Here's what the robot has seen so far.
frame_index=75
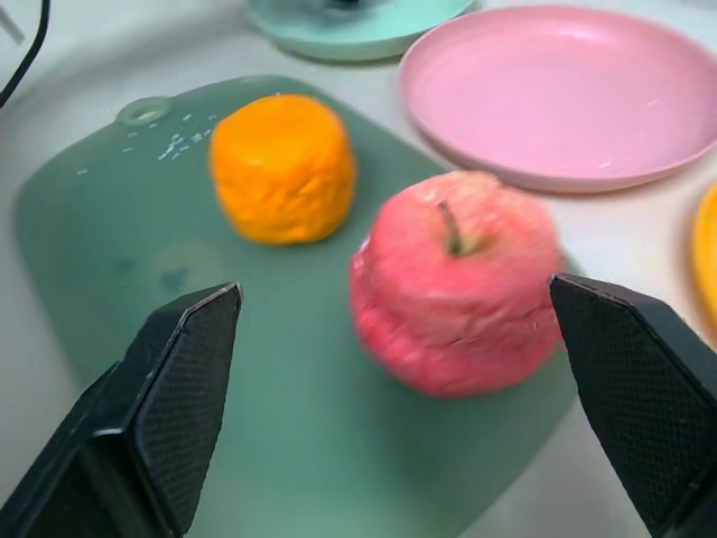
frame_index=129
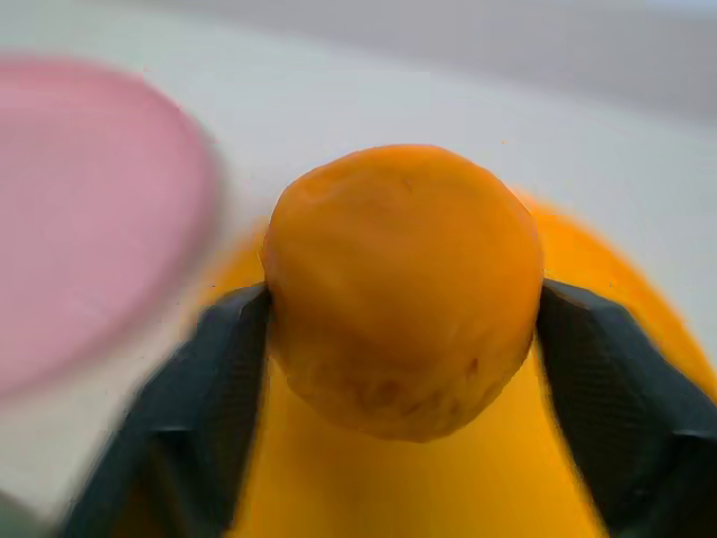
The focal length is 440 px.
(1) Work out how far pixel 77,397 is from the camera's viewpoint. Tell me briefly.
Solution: Looks like 6.2 inches.
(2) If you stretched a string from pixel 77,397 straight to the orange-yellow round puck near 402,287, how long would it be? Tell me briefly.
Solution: Just about 5.6 inches.
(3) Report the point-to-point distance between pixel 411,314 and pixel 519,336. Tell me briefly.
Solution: Somewhere around 0.9 inches.
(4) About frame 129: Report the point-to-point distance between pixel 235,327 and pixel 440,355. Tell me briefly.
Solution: Around 1.4 inches.
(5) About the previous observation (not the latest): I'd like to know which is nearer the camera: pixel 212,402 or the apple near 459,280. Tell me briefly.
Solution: Pixel 212,402 is nearer the lens.
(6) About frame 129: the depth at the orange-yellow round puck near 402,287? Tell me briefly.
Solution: 3.0 inches.
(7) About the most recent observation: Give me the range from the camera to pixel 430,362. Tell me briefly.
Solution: About 3.0 inches from the camera.
